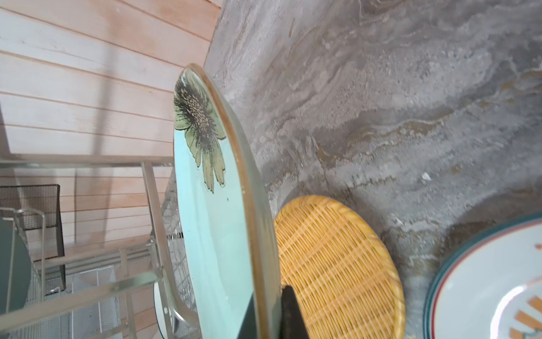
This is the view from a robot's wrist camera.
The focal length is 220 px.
does the surface at <346, 292> sit further than 0.5 m away from the lens -> no
Say which is more distant from the camera: the surface at <286, 147> or the surface at <296, 324>. -> the surface at <286, 147>
Depth to the surface at <268, 153>, please. Answer in m. -> 0.343 m
Camera-to-surface at <505, 162> range, in m? -> 0.156 m
Tell me which of the surface at <448, 62> and the surface at <505, 295> is more distant from the lens. -> the surface at <448, 62>
